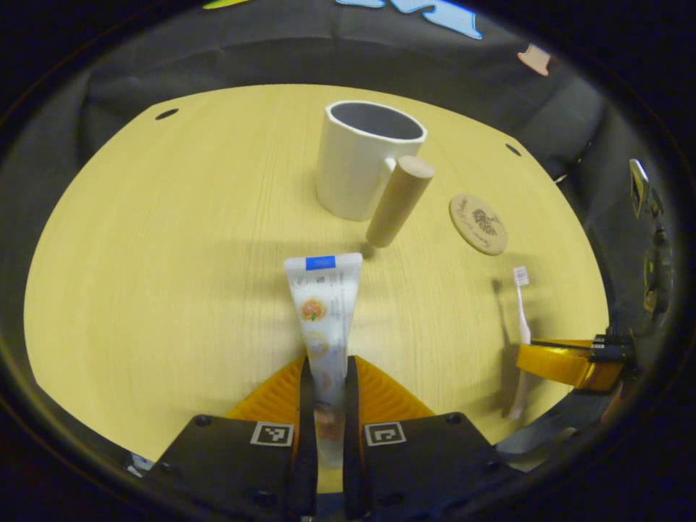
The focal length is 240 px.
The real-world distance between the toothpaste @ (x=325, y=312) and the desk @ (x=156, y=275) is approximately 0.17 m.
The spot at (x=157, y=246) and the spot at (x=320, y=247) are 0.16 m apart.
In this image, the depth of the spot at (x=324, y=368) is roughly 0.11 m.
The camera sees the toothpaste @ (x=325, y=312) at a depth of 0.11 m.
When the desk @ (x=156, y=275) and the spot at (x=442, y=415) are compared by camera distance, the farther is the desk @ (x=156, y=275).
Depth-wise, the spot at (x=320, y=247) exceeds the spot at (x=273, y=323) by 0.04 m.
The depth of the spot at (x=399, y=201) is 0.14 m.
